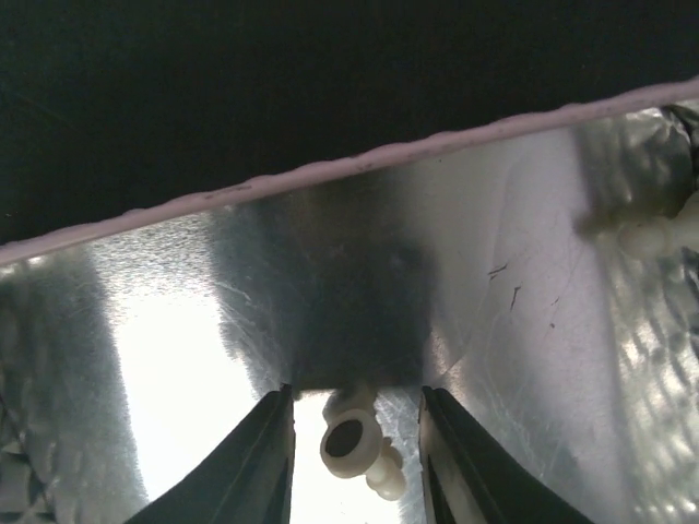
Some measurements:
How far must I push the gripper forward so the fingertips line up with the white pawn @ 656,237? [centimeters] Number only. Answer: 1.4
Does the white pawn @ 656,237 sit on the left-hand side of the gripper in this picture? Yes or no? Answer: No.
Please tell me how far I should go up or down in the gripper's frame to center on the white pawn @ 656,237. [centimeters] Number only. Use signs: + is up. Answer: 3.7
